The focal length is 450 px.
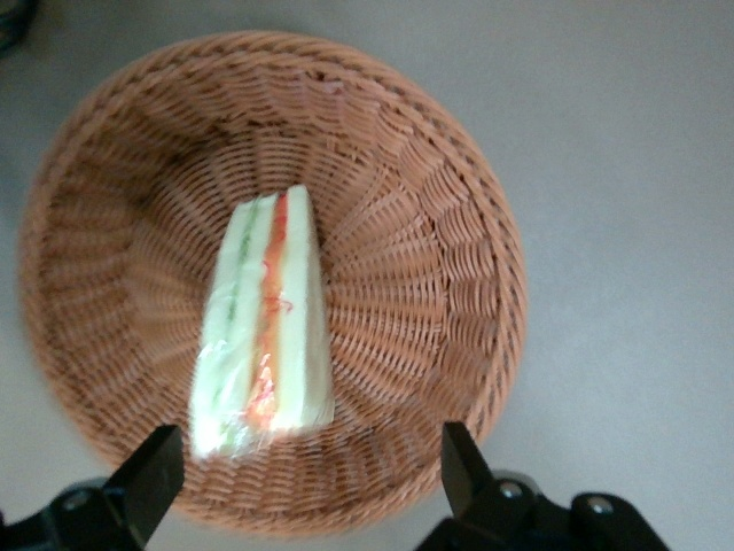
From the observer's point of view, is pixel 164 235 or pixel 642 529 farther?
pixel 164 235

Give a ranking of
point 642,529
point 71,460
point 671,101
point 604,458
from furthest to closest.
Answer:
point 71,460
point 604,458
point 671,101
point 642,529

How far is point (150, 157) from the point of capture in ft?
0.900

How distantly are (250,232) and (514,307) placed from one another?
0.146 m

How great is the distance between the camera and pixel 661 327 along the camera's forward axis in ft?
0.922

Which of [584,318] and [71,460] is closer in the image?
[584,318]

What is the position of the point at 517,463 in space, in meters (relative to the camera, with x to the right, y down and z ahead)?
(0.103, 0.127, 0.309)

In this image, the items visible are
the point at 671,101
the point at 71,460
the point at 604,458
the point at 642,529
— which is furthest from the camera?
the point at 71,460

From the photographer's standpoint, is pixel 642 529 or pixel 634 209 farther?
pixel 634 209

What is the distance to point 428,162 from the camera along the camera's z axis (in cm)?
24.1

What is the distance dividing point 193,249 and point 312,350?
0.126 meters

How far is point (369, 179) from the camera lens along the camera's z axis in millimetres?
272

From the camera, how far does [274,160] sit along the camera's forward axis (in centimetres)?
27.4

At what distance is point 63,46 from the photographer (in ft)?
0.954

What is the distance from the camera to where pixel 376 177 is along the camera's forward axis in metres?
0.271

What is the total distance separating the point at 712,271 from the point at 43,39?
1.483ft

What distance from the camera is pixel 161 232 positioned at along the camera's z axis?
28.8cm

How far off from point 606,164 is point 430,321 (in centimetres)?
14.3

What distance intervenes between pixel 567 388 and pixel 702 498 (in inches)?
4.68

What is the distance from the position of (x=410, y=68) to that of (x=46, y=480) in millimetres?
415

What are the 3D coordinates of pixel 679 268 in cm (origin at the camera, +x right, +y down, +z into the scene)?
(19.1, -0.8, 27.3)

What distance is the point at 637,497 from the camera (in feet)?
0.995

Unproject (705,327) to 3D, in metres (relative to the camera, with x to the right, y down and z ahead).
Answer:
(0.211, 0.029, 0.278)
